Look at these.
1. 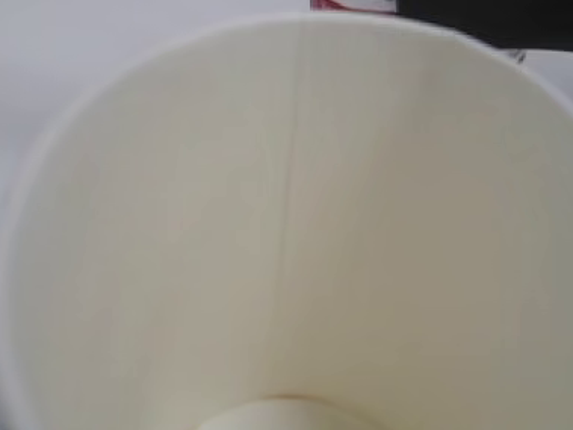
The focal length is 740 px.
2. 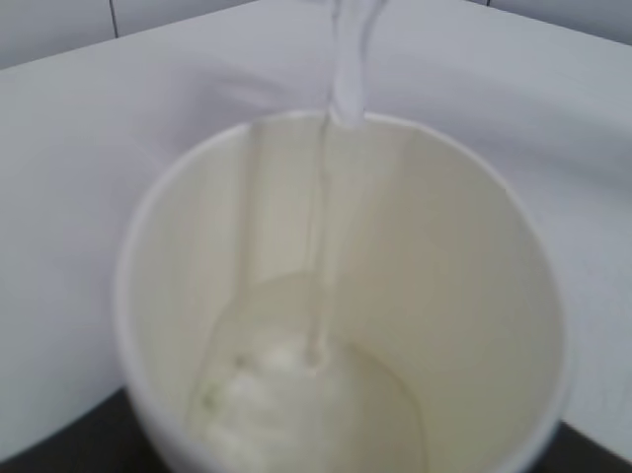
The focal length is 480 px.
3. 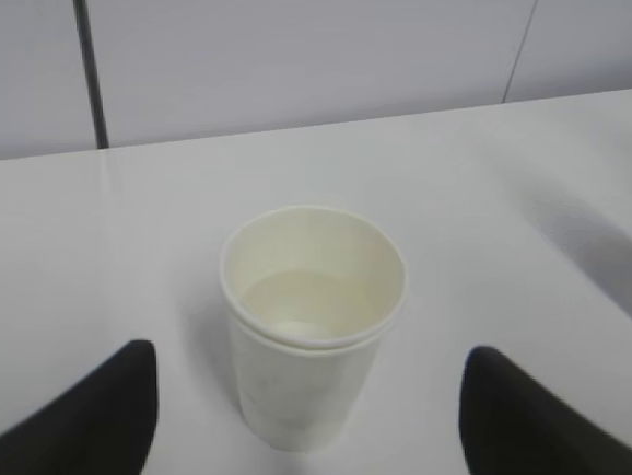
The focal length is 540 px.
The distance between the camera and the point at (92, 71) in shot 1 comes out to 0.34 m.
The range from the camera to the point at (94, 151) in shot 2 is 0.27 m.
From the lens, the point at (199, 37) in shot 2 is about 0.41 m away.
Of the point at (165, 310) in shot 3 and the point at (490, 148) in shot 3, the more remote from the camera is the point at (490, 148) in shot 3.
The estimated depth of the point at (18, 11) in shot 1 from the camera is 0.38 m.
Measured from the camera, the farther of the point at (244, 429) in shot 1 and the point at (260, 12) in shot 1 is the point at (260, 12) in shot 1.
